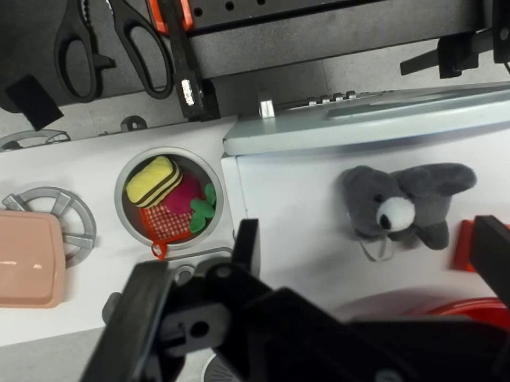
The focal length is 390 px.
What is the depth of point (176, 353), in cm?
11.1
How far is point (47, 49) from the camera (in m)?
0.31
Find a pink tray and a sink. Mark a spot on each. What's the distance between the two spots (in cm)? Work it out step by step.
Pink tray: pixel (8, 258), depth ~ 56.2 cm
Sink: pixel (124, 197), depth ~ 58.6 cm
Offset in the image plane ~ 17.8 cm
Depth offset = 58.6 - 56.2 = 2.4 cm
Distance = sqrt(offset in the image plane**2 + depth offset**2) = sqrt(17.8**2 + 2.4**2) = 18.0 cm
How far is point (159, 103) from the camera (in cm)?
97.9
